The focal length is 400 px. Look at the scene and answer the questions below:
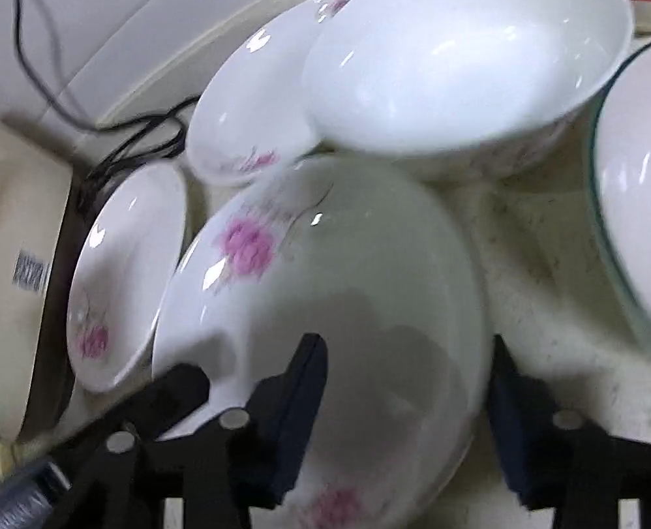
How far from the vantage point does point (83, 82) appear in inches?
9.97

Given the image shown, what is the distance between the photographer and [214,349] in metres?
0.158

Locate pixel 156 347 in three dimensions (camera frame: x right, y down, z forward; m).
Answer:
(-0.073, 0.035, 0.158)

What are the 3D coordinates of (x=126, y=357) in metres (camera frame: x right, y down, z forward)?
(-0.114, 0.051, 0.203)

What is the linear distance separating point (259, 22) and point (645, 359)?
0.872ft

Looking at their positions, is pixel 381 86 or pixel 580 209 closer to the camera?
pixel 580 209

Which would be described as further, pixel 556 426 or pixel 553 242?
pixel 553 242

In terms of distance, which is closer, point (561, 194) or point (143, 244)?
point (561, 194)

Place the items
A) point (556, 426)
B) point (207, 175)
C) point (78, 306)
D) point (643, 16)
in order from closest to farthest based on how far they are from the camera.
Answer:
point (556, 426), point (643, 16), point (207, 175), point (78, 306)

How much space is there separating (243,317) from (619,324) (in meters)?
0.133

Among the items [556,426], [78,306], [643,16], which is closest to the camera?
[556,426]

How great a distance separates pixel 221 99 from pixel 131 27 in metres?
0.098

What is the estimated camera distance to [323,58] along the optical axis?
4.84 inches

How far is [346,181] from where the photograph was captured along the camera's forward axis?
13.6 cm

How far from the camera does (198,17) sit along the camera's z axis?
22.1cm

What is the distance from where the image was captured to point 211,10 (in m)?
0.217

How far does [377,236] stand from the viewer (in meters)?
0.132

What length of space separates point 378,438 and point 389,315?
40mm

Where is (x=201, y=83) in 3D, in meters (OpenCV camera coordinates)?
(-0.095, -0.128, 0.262)

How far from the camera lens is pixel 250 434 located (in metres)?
0.078

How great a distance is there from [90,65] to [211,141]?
0.480 ft

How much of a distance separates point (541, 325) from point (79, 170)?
15.42 inches

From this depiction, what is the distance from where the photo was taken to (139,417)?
0.114 meters
